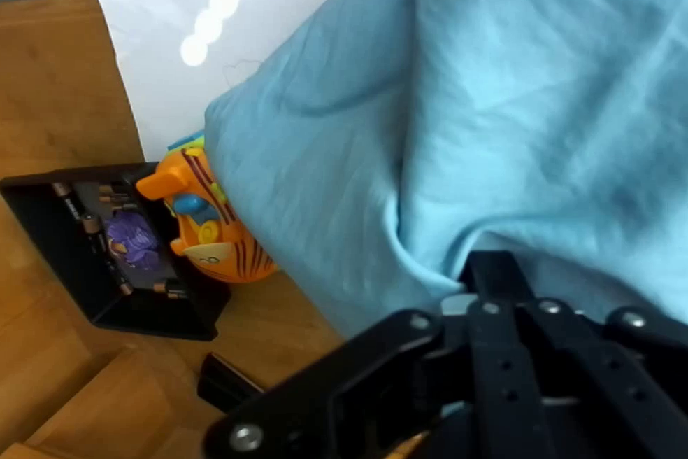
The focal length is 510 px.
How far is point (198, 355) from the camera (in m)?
0.580
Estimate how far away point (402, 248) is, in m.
0.157
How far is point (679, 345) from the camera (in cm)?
11.0
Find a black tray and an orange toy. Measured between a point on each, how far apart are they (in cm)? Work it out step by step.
Black tray: pixel (56, 246), depth ≈ 49.1 cm
Orange toy: pixel (230, 254), depth ≈ 37.4 cm
Difference across the image ≈ 20.5 cm
Depth difference = 49.1 − 37.4 = 11.7 cm
Distance = √(difference across the image² + depth difference²) = √(20.5² + 11.7²) = 23.6 cm
